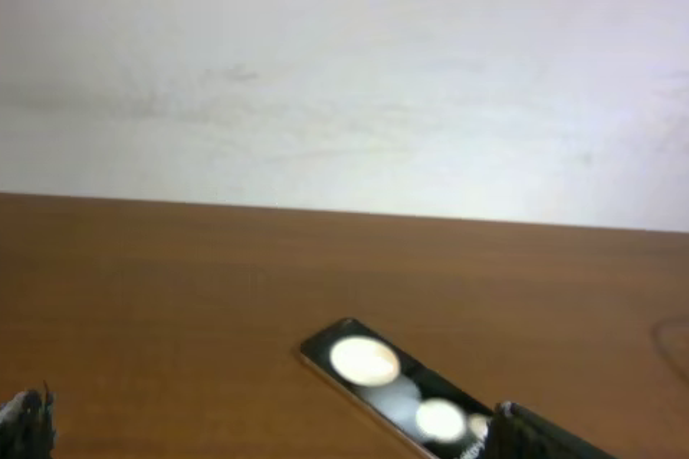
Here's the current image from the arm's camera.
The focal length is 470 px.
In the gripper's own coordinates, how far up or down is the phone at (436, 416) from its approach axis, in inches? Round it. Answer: Shift 7 in down.
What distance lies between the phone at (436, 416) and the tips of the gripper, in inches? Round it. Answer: 11 in in a straight line.
